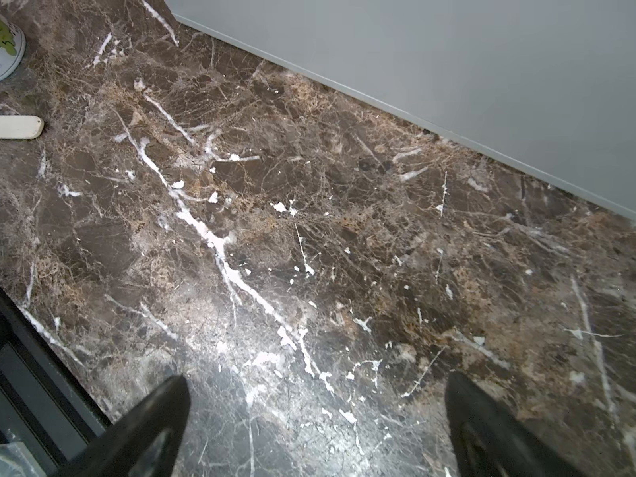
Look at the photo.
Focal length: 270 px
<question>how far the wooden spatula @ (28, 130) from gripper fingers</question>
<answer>392 millimetres away.</answer>
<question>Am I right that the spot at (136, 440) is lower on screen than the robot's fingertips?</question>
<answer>Yes.</answer>
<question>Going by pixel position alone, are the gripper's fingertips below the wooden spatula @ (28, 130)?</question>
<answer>Yes.</answer>
